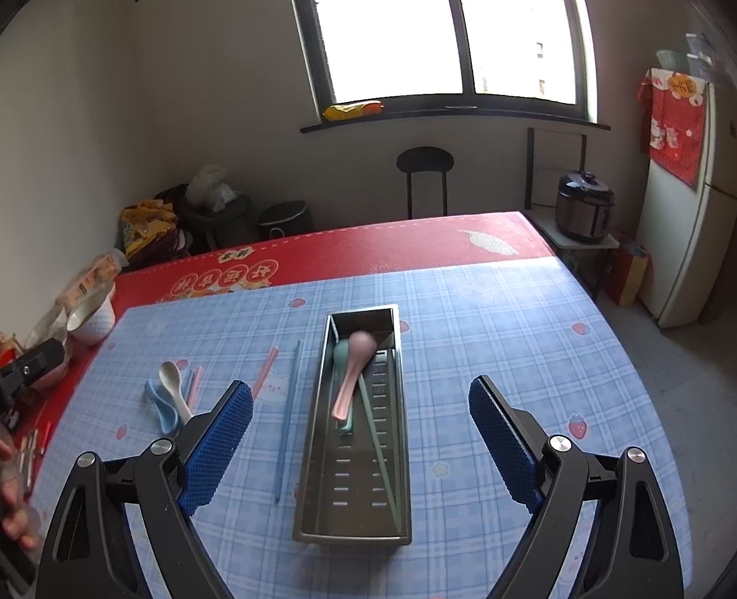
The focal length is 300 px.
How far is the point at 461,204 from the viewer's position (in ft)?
4.435

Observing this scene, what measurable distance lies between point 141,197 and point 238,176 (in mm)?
491

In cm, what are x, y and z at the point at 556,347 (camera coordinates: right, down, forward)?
(24.7, 6.1, 33.6)

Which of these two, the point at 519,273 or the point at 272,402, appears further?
the point at 519,273

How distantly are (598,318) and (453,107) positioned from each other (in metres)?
1.123

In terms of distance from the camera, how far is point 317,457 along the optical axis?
26.2 cm

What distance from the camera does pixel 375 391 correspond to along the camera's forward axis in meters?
0.336

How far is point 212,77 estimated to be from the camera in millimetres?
957

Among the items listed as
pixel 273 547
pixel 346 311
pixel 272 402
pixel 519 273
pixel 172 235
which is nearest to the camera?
pixel 273 547

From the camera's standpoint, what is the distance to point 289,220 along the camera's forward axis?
3.876 feet

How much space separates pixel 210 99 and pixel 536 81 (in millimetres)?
1602

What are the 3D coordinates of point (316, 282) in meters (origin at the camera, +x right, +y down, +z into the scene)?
(-0.093, -0.031, 0.532)

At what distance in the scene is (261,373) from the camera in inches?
14.94

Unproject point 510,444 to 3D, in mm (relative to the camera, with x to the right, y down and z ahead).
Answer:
(43, 43, 76)

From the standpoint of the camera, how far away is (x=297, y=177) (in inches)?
50.21

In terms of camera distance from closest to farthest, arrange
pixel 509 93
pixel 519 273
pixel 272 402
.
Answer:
pixel 272 402
pixel 519 273
pixel 509 93

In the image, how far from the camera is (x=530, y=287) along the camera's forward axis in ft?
1.427

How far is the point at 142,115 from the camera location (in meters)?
0.960

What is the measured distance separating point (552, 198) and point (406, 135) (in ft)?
2.694

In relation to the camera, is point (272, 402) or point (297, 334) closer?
point (272, 402)

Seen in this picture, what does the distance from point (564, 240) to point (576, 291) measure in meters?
0.856

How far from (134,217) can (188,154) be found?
18.01 inches

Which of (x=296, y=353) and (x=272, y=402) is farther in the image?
(x=296, y=353)
